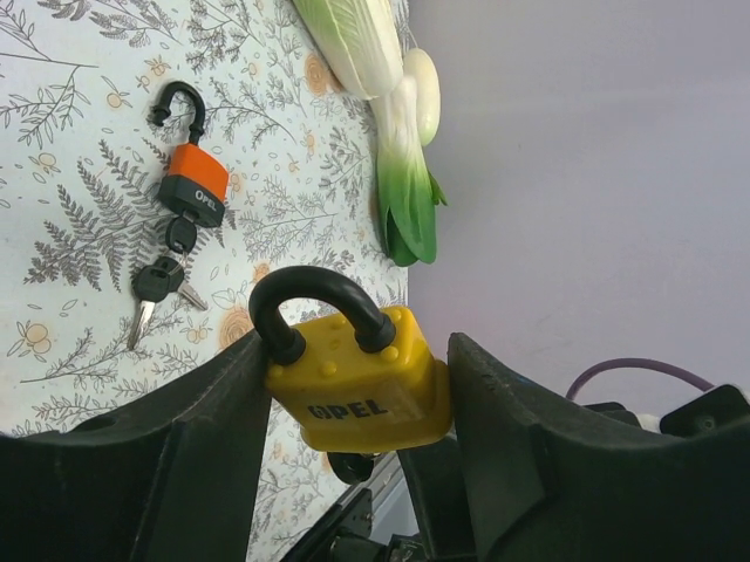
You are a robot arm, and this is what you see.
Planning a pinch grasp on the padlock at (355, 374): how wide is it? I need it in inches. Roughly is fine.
2 inches
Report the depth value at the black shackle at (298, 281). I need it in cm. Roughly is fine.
Maybe 10 centimeters.
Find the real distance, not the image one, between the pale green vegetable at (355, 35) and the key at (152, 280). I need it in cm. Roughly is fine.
approx 29 centimeters
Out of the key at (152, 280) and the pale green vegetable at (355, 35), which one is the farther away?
It would be the pale green vegetable.
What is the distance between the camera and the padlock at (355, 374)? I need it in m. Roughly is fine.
Around 0.12 meters.
